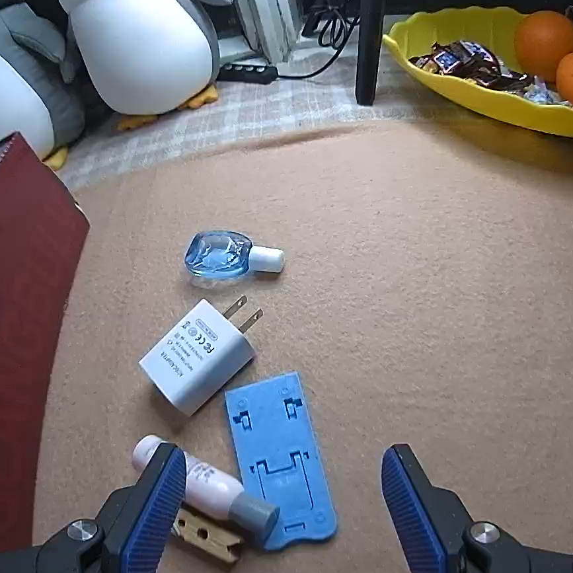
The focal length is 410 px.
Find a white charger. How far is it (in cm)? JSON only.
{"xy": [197, 356], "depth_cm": 18.8}
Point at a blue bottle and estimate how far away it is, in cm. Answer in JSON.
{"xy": [219, 255], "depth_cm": 22.6}
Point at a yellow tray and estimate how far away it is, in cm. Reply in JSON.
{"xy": [491, 28], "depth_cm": 27.4}
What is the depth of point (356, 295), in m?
0.212
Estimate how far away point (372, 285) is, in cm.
21.3
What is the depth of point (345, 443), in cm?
18.0
